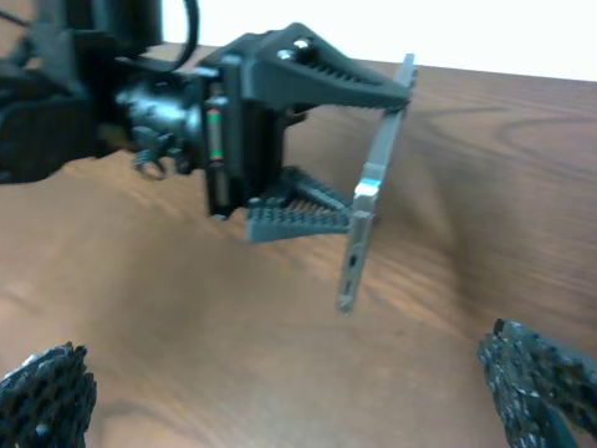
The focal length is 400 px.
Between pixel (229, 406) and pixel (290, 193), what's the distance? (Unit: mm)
202 mm
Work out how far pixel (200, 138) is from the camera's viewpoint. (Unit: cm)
21.7 cm
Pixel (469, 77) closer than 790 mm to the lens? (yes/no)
yes
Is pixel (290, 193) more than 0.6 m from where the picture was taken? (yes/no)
no
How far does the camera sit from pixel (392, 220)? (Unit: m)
0.422 m
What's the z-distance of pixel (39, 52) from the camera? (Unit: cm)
21.3 cm
